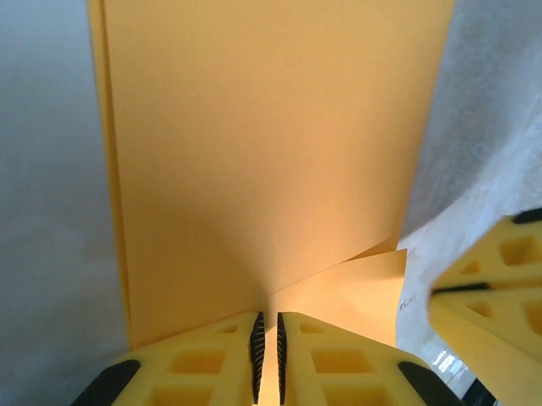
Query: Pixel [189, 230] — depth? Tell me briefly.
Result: Roughly 6.9 centimeters from the viewpoint.
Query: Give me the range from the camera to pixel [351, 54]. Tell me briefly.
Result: Somewhere near 8.2 centimeters.
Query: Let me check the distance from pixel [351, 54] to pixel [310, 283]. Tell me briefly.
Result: My estimate is 6.5 centimeters.
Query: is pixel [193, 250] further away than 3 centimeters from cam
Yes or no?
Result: Yes
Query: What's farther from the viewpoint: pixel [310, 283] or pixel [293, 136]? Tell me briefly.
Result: Pixel [310, 283] is deeper.
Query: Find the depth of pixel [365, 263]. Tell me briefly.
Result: It's roughly 12.0 centimeters from the lens.
